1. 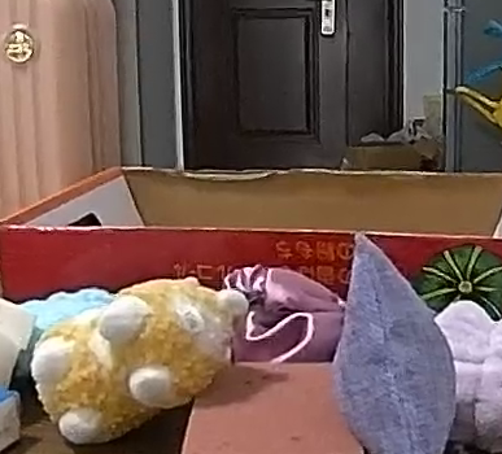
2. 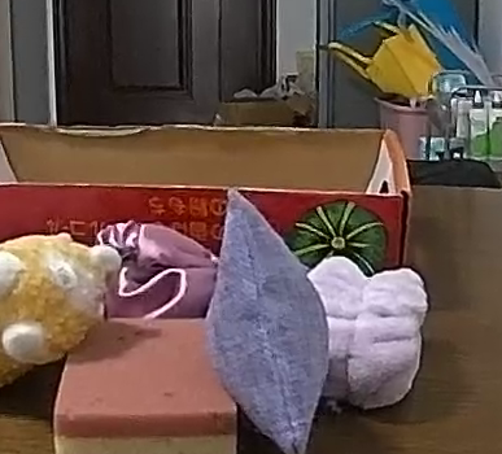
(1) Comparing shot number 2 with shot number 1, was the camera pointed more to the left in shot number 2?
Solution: No.
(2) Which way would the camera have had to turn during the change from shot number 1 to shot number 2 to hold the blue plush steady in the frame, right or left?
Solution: Left.
